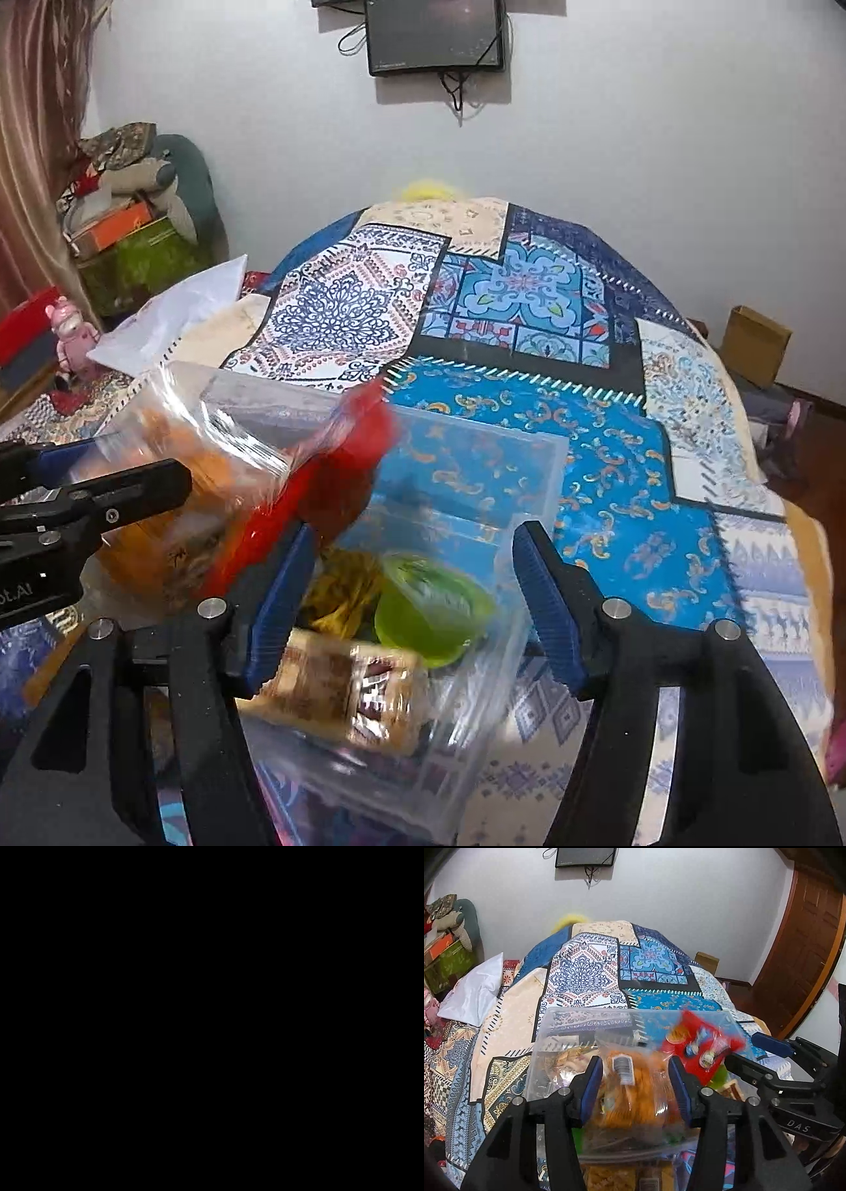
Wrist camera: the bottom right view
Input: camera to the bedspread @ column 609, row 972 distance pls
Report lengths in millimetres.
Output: 384 millimetres
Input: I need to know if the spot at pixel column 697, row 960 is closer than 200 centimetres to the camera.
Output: yes
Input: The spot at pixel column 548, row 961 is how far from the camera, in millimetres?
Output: 327 millimetres
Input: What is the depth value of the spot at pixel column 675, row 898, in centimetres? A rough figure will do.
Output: 100 centimetres
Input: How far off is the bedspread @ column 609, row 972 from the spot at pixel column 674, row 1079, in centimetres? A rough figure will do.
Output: 34 centimetres
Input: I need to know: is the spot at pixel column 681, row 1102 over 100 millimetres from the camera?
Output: no
